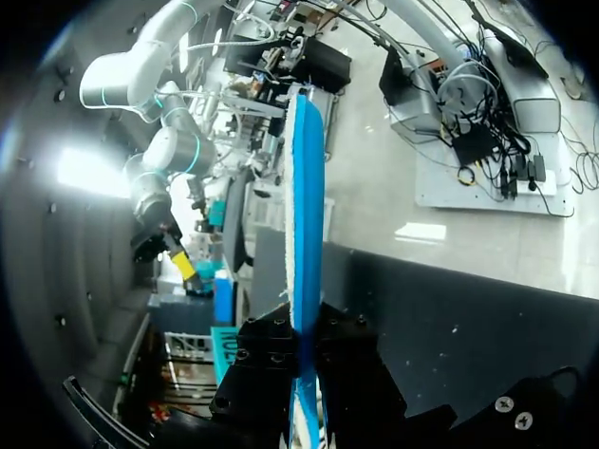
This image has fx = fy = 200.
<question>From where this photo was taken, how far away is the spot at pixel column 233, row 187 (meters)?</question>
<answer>It's about 1.87 meters away.</answer>
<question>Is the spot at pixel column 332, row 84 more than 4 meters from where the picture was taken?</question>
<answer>nope</answer>
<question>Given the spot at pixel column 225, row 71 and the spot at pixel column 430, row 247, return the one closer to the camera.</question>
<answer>I'd say the spot at pixel column 430, row 247.</answer>
